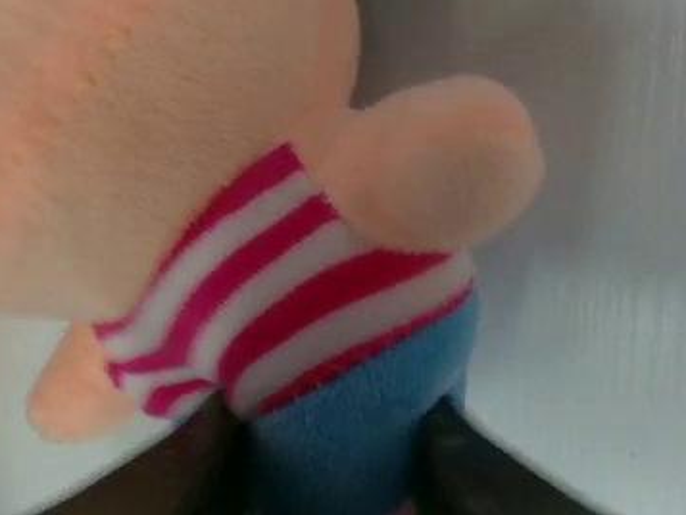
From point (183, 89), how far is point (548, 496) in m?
0.071

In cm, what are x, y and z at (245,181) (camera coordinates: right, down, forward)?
(-1.4, -1.1, 11.0)

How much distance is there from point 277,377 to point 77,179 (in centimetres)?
4.1

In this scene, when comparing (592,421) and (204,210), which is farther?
(592,421)

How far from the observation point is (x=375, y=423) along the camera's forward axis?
11.4cm

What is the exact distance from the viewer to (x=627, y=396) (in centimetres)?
17.2

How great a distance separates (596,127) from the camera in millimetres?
154

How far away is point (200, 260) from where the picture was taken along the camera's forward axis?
0.113 m

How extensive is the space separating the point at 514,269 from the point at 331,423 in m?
0.077

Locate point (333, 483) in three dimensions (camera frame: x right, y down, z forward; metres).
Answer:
(-0.001, 0.035, 0.115)

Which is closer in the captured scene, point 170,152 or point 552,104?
point 170,152

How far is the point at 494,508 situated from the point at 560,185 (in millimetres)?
97

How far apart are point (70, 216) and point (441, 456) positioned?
6.4 cm

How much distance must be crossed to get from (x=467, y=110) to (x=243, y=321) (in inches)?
1.74

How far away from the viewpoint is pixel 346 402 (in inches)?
4.40

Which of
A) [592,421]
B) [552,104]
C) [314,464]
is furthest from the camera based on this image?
[592,421]

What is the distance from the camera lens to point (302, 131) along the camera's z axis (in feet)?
0.360

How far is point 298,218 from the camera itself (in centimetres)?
10.8

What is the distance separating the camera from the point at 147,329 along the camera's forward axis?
12.0 centimetres

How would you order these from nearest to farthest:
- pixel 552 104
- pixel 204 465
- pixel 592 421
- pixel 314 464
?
pixel 204 465, pixel 314 464, pixel 552 104, pixel 592 421

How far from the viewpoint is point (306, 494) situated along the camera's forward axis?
116 millimetres

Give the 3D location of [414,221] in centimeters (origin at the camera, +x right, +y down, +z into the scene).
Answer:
(1.0, -0.5, 10.4)

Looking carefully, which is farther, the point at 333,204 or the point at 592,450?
the point at 592,450
